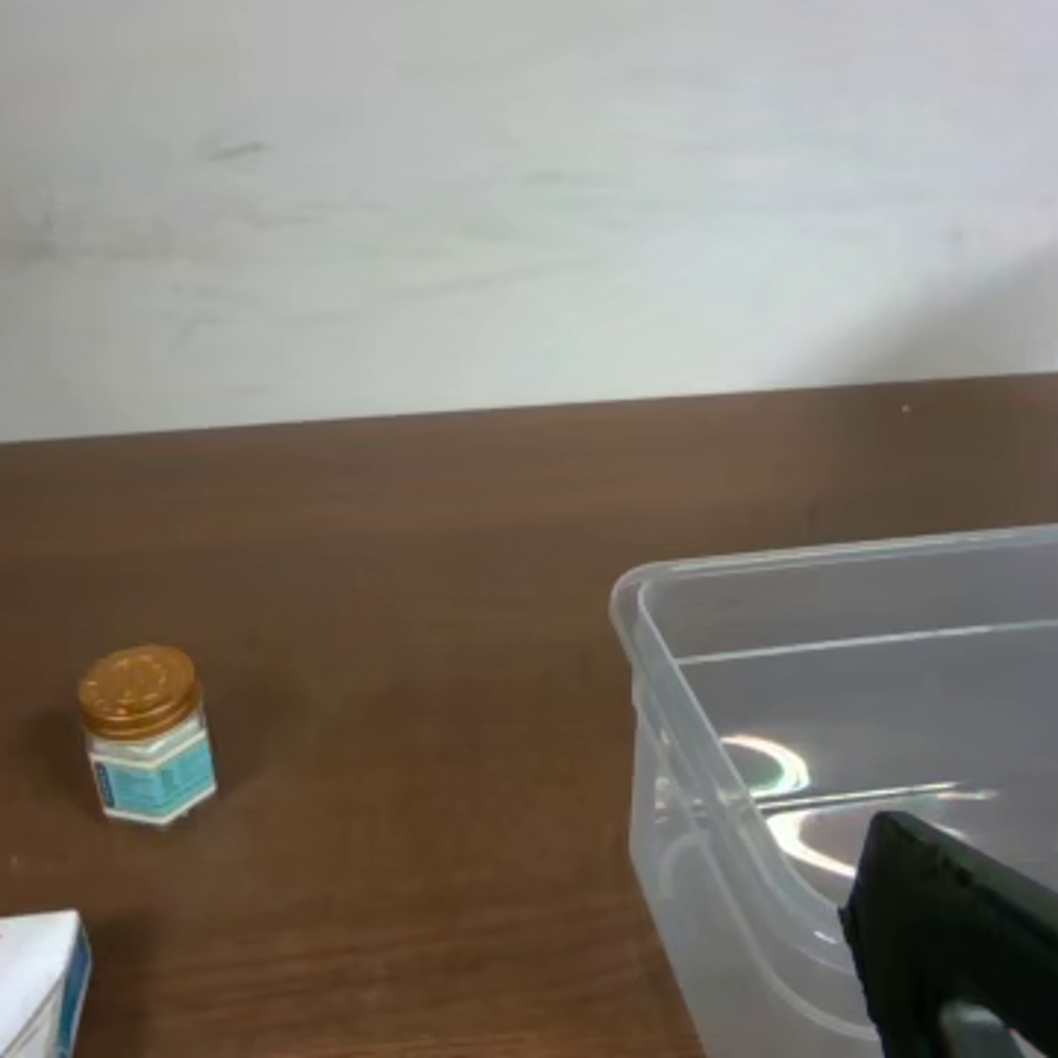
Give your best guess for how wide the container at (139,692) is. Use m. About 0.036m.
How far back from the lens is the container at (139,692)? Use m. Roughly 0.308m.
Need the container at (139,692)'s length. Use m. I make the container at (139,692) about 0.060m.
